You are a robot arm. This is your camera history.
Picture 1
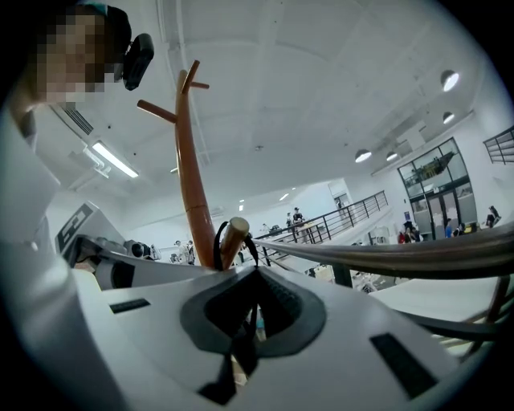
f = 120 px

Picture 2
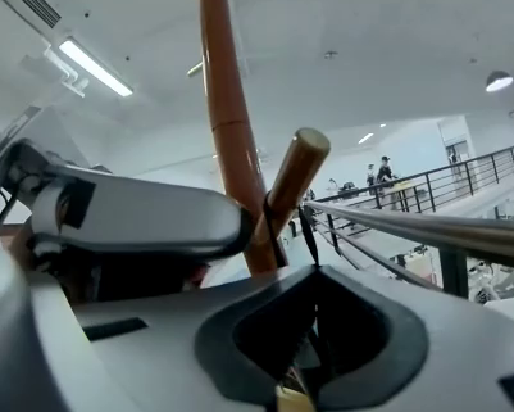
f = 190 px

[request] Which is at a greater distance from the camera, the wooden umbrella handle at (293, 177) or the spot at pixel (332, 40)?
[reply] The spot at pixel (332, 40)
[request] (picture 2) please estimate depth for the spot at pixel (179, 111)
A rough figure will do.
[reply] ~11 feet
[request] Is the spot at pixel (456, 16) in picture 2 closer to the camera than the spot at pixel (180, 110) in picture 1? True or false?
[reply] False
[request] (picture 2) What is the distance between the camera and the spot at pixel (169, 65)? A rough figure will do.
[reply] ~8 feet
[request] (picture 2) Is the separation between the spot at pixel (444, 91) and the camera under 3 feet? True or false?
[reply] False
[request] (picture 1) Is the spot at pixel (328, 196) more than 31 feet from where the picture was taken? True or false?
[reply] False
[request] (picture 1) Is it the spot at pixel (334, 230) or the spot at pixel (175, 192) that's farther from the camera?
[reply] The spot at pixel (334, 230)
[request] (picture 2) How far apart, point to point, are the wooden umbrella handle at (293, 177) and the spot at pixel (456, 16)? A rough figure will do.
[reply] ~13 feet
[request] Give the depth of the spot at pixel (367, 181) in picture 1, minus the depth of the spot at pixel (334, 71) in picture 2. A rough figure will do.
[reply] 6 feet
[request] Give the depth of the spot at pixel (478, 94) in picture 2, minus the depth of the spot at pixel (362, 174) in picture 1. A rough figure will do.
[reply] -8 feet
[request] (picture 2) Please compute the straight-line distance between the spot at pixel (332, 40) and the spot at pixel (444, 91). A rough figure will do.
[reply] ~9 feet
